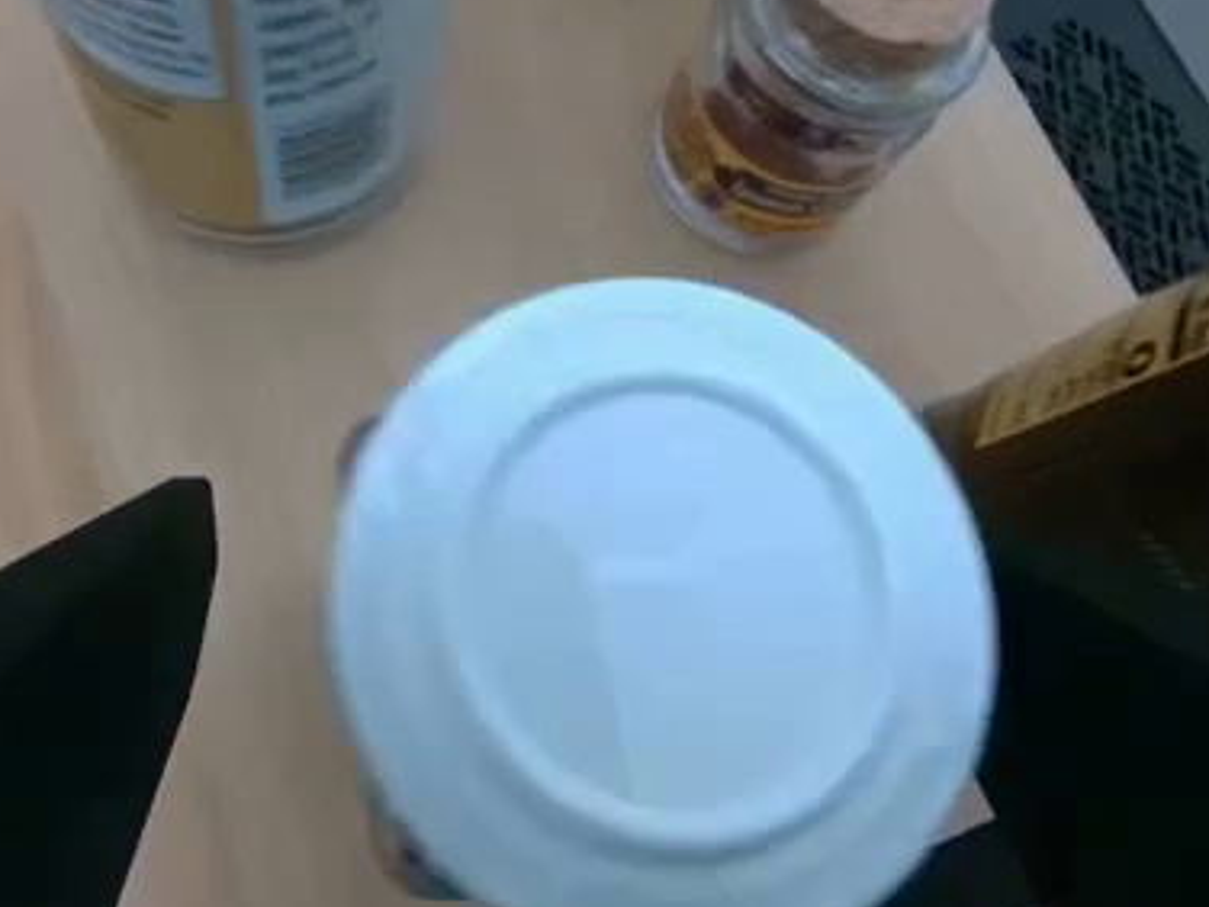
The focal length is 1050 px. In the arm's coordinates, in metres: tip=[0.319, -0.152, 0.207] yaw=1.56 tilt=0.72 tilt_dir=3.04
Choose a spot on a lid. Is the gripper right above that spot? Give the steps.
Lid: pixel (663, 619)
Going straight down, the gripper lands at: (565, 534)
Gap right in the image ≈ -0.001 m
Gap up in the image ≈ -0.013 m
Image right, in the arm's axes = (cos(yaw), sin(yaw)) = (cos(1.56), sin(1.56)) = (0.011, 1.000)
Image up, in the arm's axes = (-sin(yaw), cos(yaw)) = (-1.000, 0.011)
Move = gap right × image right + gap up × image up = -0.001 × (0.011, 1.000) + (-0.013) × (-1.000, 0.011) = (0.013, -0.001) m
Goal = tip + move = (0.319, -0.152) + (0.013, -0.001) = (0.332, -0.153) m
Distance to move = √(0.013² + (-0.001)²) = 0.013 m
Lined up (within 0.02 m)? 0.013 < 0.02, so yes
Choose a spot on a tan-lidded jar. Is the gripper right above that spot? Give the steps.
Tan-lidded jar: pixel (821, 78)
Going straight down, the gripper lands at: (565, 534)
Gap right in the image ≈ 0.042 m
Gap up in the image ≈ 0.071 m
Image right, in the arm's axes = (cos(yaw), sin(yaw)) = (cos(1.56), sin(1.56)) = (0.011, 1.000)
Image up, in the arm's axes = (-sin(yaw), cos(yaw)) = (-1.000, 0.011)
Move = gap right × image right + gap up × image up = 0.042 × (0.011, 1.000) + 0.071 × (-1.000, 0.011) = (-0.071, 0.043) m
Goal = tip + move = (0.319, -0.152) + (-0.071, 0.043) = (0.248, -0.109) m
Distance to move = √((-0.071)² + 0.043²) = 0.083 m
Lined up (within 0.02 m)? 0.083 ≥ 0.02, so no
